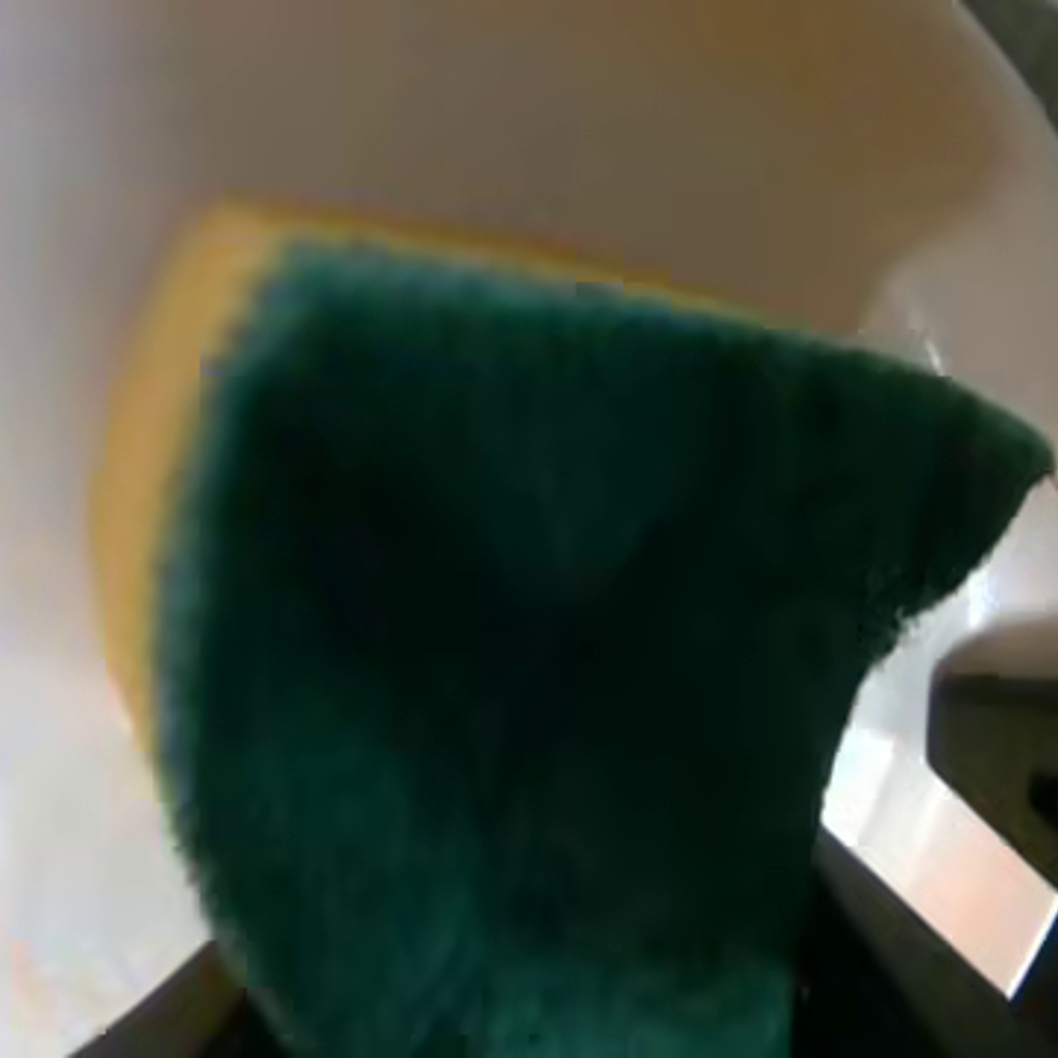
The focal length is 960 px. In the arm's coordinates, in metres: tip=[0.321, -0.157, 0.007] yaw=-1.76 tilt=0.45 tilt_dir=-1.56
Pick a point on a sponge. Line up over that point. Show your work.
Sponge: at (515, 648)
Where the gripper would land: (569, 869)
Error right in the image ~ -0.012 m
Error up in the image ~ 0.036 m
Image right, in the arm's axes = (cos(yaw), sin(yaw)) = (cos(-1.76), sin(-1.76)) = (-0.188, -0.982)
Image up, in the arm's axes = (-sin(yaw), cos(yaw)) = (0.982, -0.188)
Move = error right * image right + error up * image up = -0.012 * (-0.188, -0.982) + 0.036 * (0.982, -0.188) = (0.038, 0.005) m
Goal = tip + move = (0.321, -0.157) + (0.038, 0.005) = (0.359, -0.152) m
Distance to move = sqrt(0.038**2 + 0.005**2) = 0.038 m
Lined up before the move (within 0.02 m)? 0.038 >= 0.02, so no
